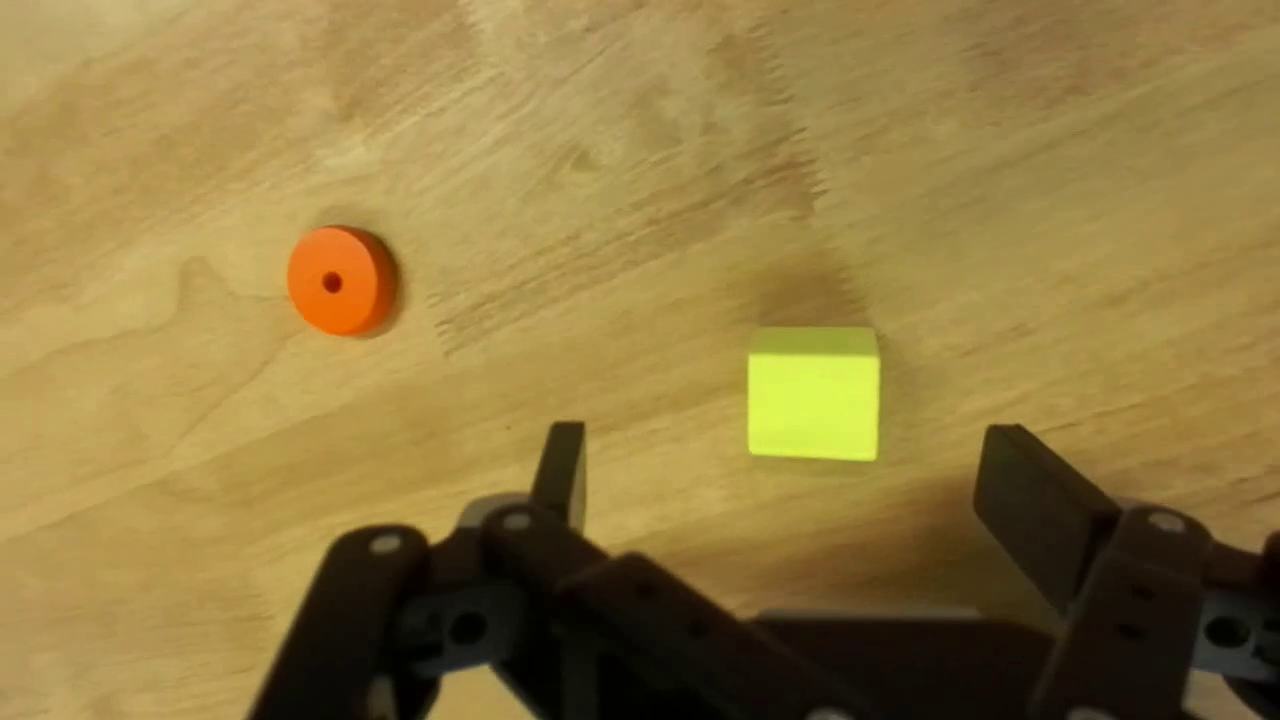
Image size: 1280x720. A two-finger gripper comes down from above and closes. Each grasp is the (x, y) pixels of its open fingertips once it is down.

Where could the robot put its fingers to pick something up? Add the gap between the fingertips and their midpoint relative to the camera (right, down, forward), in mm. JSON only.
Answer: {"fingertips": [[341, 194], [355, 365]], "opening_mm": 58, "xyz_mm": [-102, -29, 253]}

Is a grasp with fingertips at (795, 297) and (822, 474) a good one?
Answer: Yes

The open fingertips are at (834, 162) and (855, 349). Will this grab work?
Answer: No

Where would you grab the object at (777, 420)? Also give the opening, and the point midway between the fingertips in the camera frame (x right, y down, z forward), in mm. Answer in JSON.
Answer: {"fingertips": [[719, 383], [914, 388]], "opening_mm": 56, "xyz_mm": [50, 6, 215]}

